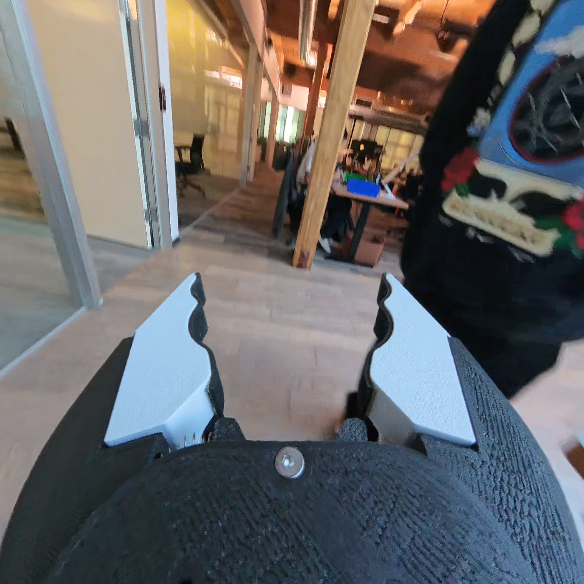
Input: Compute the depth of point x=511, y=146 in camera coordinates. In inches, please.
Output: The camera is 13.3 in from point x=511, y=146.
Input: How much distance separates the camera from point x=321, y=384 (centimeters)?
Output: Maybe 128.5 cm.
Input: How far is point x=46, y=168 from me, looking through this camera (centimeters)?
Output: Approximately 107.2 cm.
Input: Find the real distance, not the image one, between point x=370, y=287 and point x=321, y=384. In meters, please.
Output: Straight line: 1.338 m.
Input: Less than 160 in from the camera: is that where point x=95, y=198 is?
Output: yes
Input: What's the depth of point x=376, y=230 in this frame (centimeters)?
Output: Roughly 414.9 cm.
